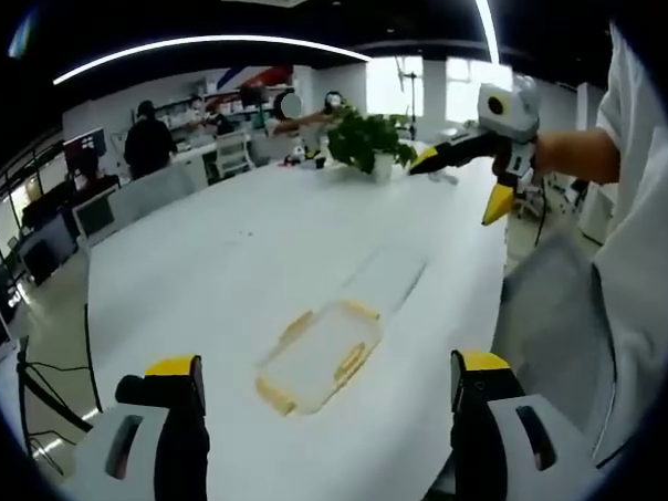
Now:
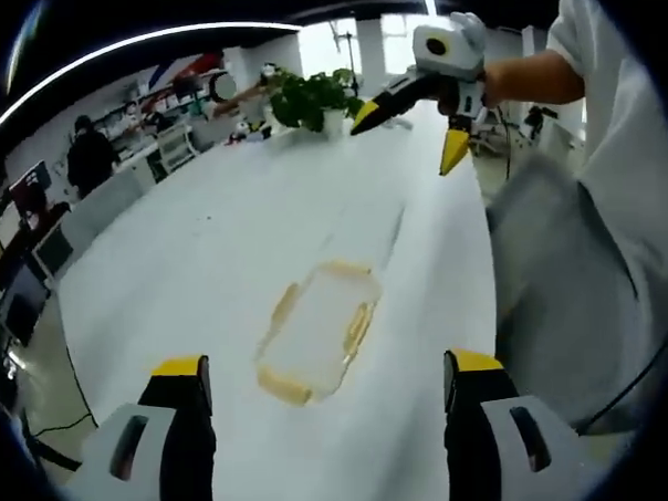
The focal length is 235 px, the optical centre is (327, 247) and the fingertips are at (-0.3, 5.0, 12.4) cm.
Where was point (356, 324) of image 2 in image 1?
[349, 361]
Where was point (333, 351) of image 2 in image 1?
[324, 377]
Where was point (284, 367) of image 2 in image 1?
[279, 380]
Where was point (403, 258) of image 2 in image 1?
[411, 311]
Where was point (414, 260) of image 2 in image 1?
[421, 315]
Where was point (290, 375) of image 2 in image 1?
[281, 386]
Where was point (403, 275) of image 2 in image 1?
[406, 327]
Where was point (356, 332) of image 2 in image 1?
[348, 367]
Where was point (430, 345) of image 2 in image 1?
[412, 393]
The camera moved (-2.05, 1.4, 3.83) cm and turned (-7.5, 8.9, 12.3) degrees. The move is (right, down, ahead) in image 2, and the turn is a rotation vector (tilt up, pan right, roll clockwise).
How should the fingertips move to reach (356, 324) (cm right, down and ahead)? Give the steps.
Same point in image 1: (349, 361)
Lens distortion: too large to triangulate
Depth ≈ 24.5 cm
Right of the camera ≈ 3.1 cm
Down from the camera ≈ 8.4 cm
Offset = (right, down, depth) − fingertips = (3.1, 8.4, 24.5) − (-0.3, 5.0, 12.4) = (3.4, 3.4, 12.1) cm
If I closed now, would that point be between the fingertips? no
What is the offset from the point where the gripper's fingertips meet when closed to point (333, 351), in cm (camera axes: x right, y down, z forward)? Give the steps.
Same point in image 1: (324, 377)
Lens distortion: too large to triangulate
Depth ≈ 25.4 cm
Right of the camera ≈ 0.6 cm
Down from the camera ≈ 12.1 cm
Offset = (right, down, depth) − fingertips = (0.6, 12.1, 25.4) − (-0.3, 5.0, 12.4) = (0.9, 7.1, 13.0) cm
If I closed now, would that point be between the fingertips? no
